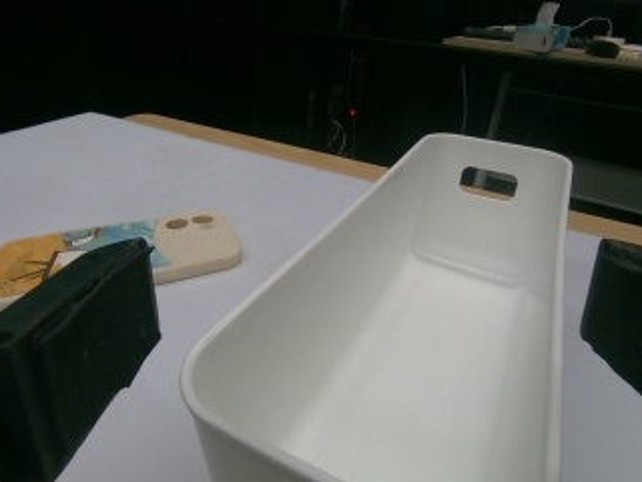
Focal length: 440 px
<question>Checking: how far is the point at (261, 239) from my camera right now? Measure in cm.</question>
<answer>Roughly 37 centimetres.</answer>
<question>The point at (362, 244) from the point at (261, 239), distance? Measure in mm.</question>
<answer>I'd say 150 millimetres.</answer>
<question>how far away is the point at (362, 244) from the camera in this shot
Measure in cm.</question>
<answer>The camera is 23 centimetres from the point at (362, 244).</answer>
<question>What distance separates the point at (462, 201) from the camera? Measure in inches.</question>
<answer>Close to 13 inches.</answer>
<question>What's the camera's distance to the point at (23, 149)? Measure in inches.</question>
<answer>Somewhere near 20 inches.</answer>
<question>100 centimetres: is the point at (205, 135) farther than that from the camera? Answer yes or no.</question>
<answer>no</answer>
